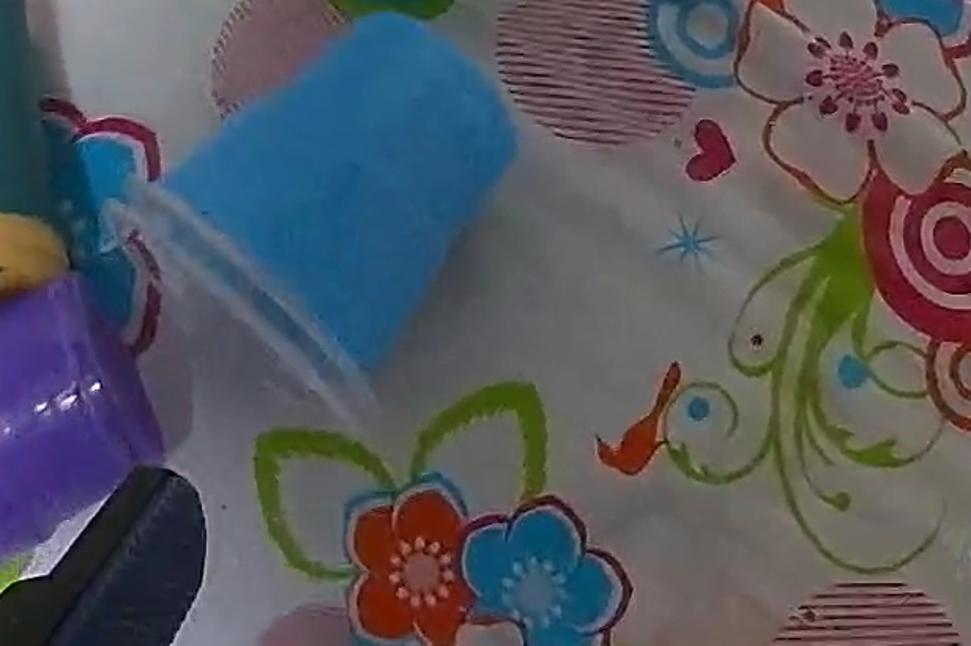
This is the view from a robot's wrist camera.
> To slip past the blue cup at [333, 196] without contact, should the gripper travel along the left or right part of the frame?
right
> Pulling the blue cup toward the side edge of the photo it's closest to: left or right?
left
